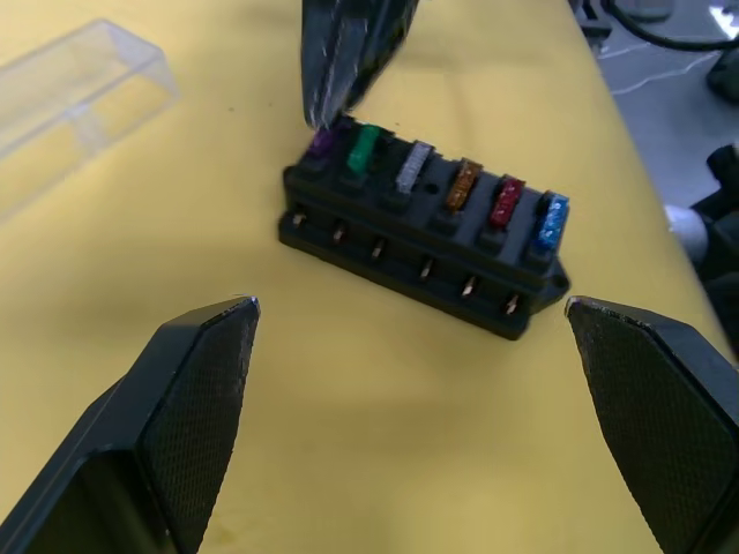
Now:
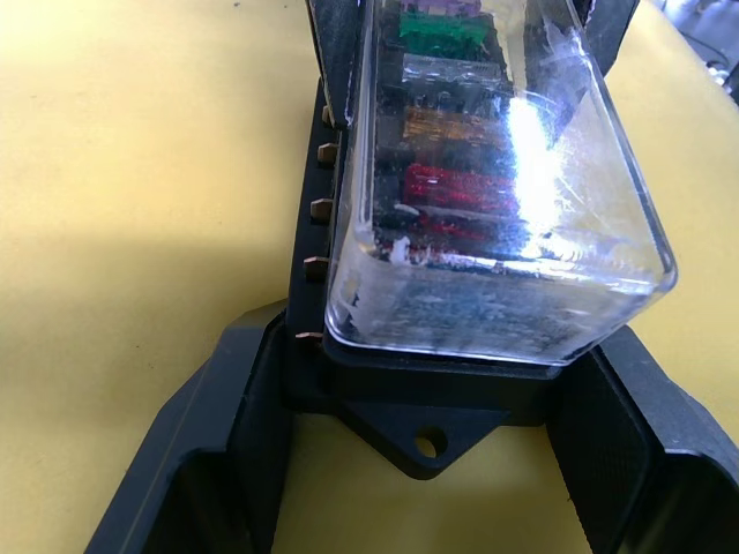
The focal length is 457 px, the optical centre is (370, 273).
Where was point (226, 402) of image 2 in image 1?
on the gripper
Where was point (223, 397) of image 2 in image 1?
on the gripper
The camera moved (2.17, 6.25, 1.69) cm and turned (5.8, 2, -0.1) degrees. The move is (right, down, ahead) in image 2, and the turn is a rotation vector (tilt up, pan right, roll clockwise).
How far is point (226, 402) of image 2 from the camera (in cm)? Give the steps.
Match in image 1: it moves with the camera, so can't triangulate
Depth ≈ 6.2 cm
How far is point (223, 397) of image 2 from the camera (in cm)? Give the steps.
Match in image 1: it moves with the camera, so can't triangulate
Depth ≈ 6.2 cm
